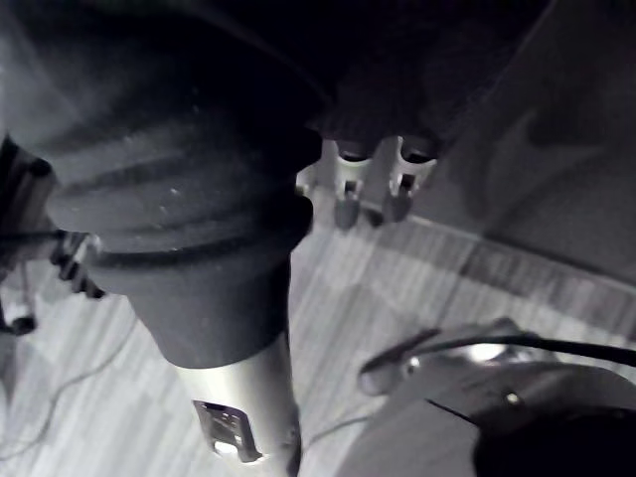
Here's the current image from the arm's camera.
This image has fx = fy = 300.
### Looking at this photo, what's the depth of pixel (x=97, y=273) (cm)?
6.1cm

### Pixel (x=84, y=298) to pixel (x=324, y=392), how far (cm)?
72.5cm

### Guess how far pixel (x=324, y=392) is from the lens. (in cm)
59.5cm

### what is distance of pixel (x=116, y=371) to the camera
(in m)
0.776m

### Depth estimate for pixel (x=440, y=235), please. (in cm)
56.9cm

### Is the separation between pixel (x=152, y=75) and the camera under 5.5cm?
yes

